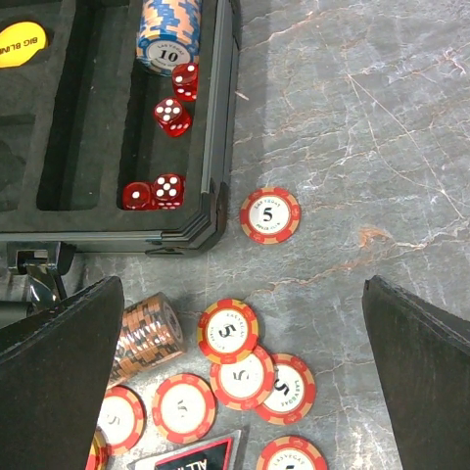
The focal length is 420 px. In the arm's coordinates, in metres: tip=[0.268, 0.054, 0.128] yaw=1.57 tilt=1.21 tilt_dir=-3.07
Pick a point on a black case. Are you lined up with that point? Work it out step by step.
Black case: at (33, 136)
Where the gripper would land if lowered straight down: (278, 323)
Error right in the image ≈ -0.147 m
Error up in the image ≈ 0.114 m
Image right, in the arm's axes = (cos(yaw), sin(yaw)) = (cos(1.57), sin(1.57)) = (0.001, 1.000)
Image up, in the arm's axes = (-sin(yaw), cos(yaw)) = (-1.000, 0.001)
Move = error right × image right + error up × image up = -0.147 × (0.001, 1.000) + 0.114 × (-1.000, 0.001) = (-0.114, -0.147) m
Goal = tip + move = (0.268, 0.054) + (-0.114, -0.147) = (0.154, -0.093) m
Distance to move = √((-0.114)² + (-0.147)²) = 0.186 m
Lined up (within 0.02 m)? 0.186 ≥ 0.02, so no
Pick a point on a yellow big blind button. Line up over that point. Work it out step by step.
Yellow big blind button: at (19, 41)
Where the gripper would land if lowered straight down: (278, 323)
Error right in the image ≈ -0.189 m
Error up in the image ≈ 0.211 m
Image right, in the arm's axes = (cos(yaw), sin(yaw)) = (cos(1.57), sin(1.57)) = (0.001, 1.000)
Image up, in the arm's axes = (-sin(yaw), cos(yaw)) = (-1.000, 0.001)
Move = error right × image right + error up × image up = -0.189 × (0.001, 1.000) + 0.211 × (-1.000, 0.001) = (-0.211, -0.189) m
Goal = tip + move = (0.268, 0.054) + (-0.211, -0.189) = (0.057, -0.135) m
Distance to move = √((-0.211)² + (-0.189)²) = 0.283 m
Already lined up (within 0.02 m)? 0.283 ≥ 0.02, so no
